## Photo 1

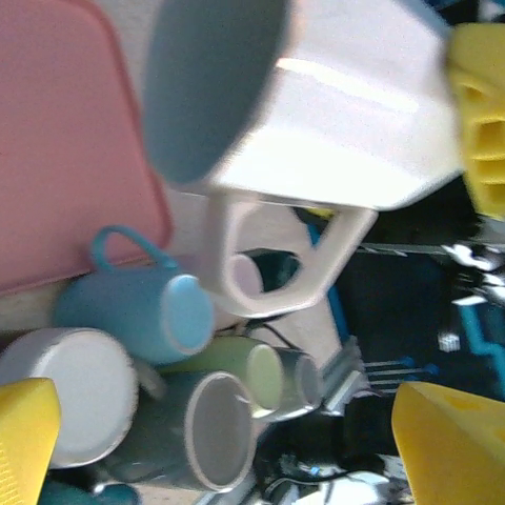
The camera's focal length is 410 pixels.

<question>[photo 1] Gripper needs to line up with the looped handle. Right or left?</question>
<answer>left</answer>
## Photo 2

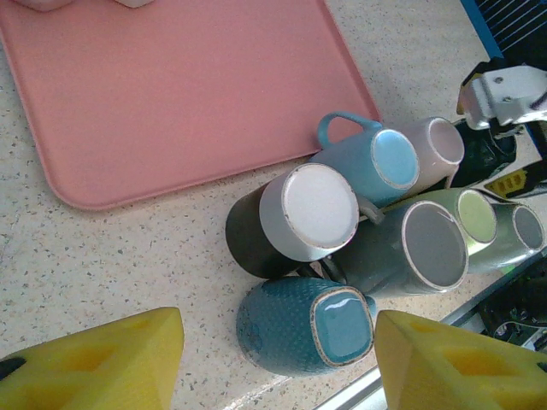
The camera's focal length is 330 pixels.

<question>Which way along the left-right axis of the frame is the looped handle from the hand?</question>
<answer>right</answer>
